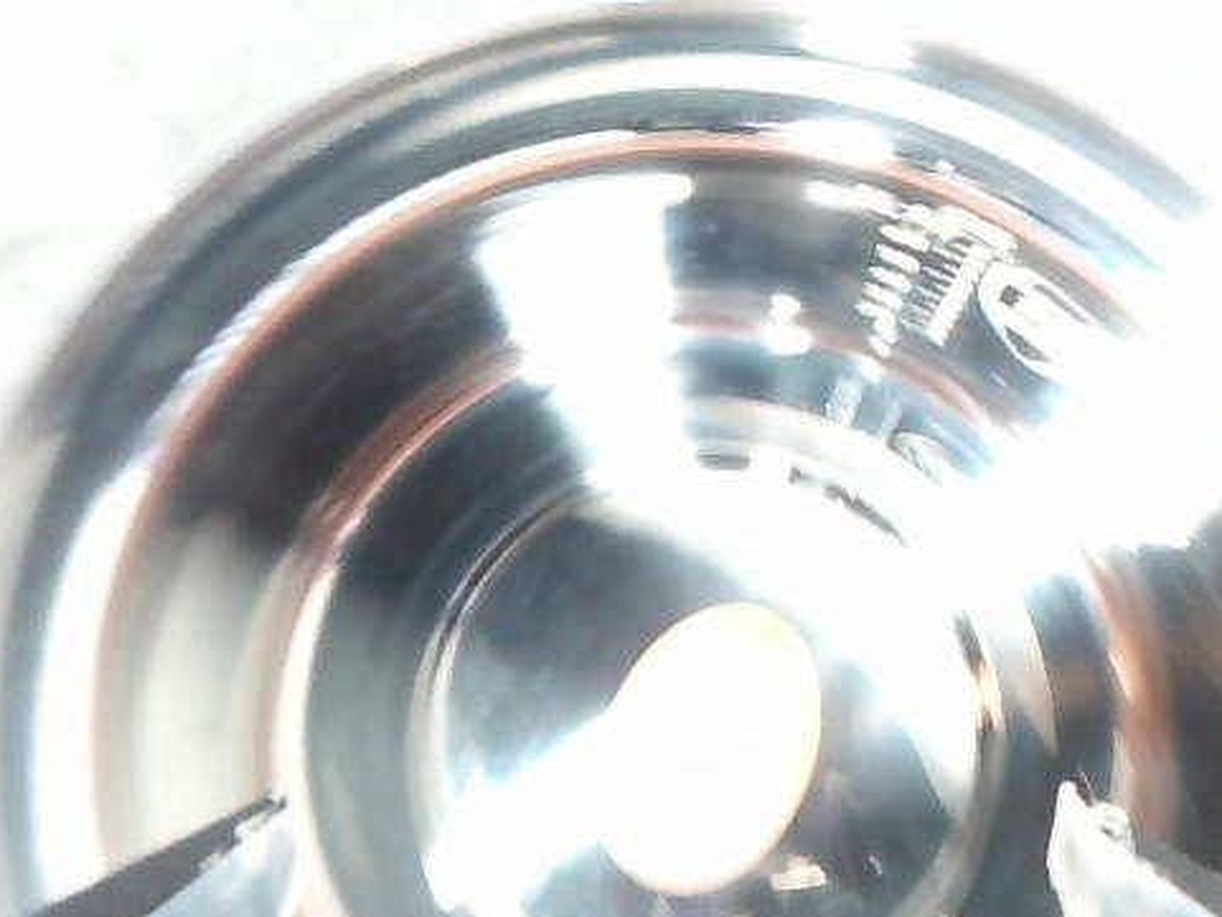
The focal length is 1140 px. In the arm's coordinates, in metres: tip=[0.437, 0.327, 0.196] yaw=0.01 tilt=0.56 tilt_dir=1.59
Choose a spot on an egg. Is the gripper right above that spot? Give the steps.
Egg: at (717, 745)
Spot straight below the gripper: (693, 827)
Gap right in the picture ≈ 0.006 m
Gap up in the picture ≈ 0.020 m
Picture right, in the arm's axes = (cos(yaw), sin(yaw)) = (cos(0.01), sin(0.01)) = (1.000, 0.010)
Picture up, in the arm's axes = (-sin(yaw), cos(yaw)) = (-0.010, 1.000)
Move = gap right × picture right + gap up × picture up = 0.006 × (1.000, 0.010) + 0.020 × (-0.010, 1.000) = (0.006, 0.020) m
Target = tip + move = (0.437, 0.327) + (0.006, 0.020) = (0.443, 0.347) m
Distance to move = √(0.006² + 0.020²) = 0.021 m
Lined up (within 0.02 m)? 0.021 ≥ 0.02, so no
